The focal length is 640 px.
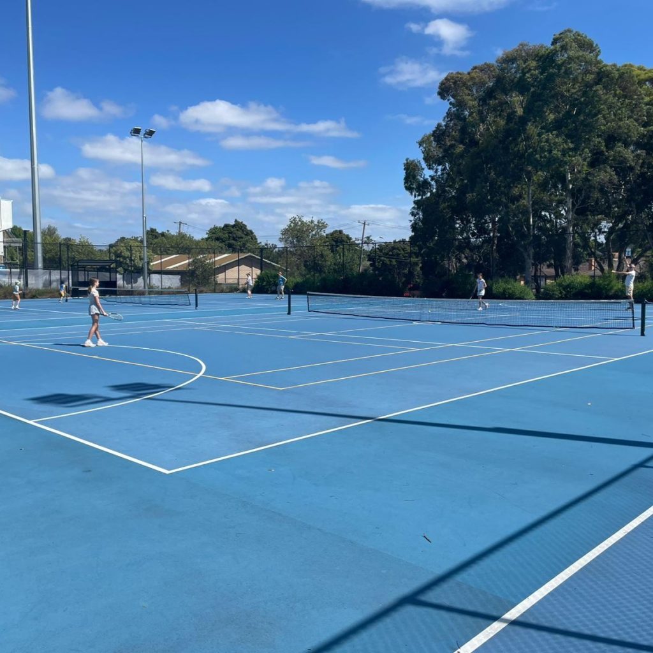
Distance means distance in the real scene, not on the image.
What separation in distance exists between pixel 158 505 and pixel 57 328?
62.7 ft

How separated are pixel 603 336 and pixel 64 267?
1964 inches

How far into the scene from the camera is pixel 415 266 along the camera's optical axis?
47938mm

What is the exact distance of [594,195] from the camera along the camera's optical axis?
39875mm

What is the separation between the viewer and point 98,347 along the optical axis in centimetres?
1678

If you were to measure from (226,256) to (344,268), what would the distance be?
18.8m

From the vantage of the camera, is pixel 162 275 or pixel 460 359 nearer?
pixel 460 359

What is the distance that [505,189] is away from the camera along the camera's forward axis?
4044 centimetres

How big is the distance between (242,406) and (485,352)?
26.3 ft

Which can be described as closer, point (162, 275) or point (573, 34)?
point (573, 34)

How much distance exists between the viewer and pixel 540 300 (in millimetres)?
34312

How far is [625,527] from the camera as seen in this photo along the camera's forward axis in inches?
200

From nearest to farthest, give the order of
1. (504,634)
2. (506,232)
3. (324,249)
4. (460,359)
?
1. (504,634)
2. (460,359)
3. (506,232)
4. (324,249)

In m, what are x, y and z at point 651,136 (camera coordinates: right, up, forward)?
(19.62, 11.45, 38.88)

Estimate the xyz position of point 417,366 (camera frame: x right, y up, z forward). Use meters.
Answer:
(1.89, -0.84, 13.36)

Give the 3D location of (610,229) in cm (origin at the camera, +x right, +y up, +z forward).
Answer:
(1969, 674, 4462)

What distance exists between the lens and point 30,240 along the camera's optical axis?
53531 mm

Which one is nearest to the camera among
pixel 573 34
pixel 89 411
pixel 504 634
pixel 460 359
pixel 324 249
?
pixel 504 634

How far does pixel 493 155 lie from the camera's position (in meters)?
40.2

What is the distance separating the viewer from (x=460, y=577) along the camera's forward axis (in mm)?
4309

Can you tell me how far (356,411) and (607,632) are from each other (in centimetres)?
567

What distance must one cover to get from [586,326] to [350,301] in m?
17.3

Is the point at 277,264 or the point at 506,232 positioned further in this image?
the point at 277,264
